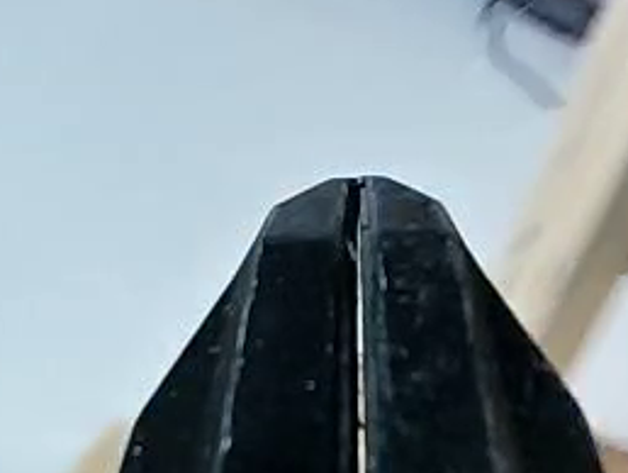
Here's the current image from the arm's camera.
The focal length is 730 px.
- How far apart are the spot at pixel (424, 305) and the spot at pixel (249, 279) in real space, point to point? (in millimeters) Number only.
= 17
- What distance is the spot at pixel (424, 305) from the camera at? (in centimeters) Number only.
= 6.7
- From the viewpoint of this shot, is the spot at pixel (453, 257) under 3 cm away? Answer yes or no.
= No.
